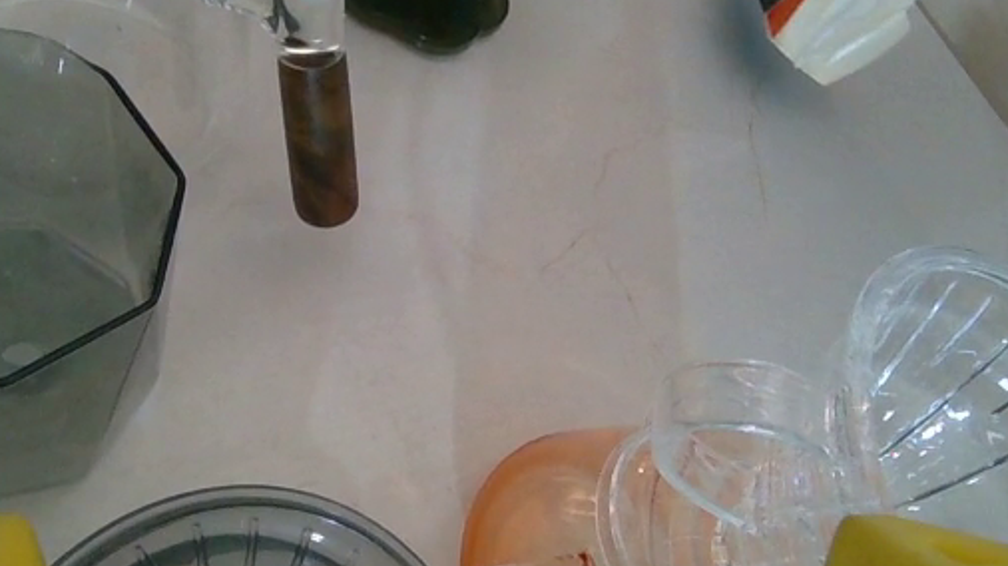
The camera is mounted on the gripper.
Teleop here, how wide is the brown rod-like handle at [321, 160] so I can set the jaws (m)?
0.020m.
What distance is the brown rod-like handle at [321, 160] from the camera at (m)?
0.243m.
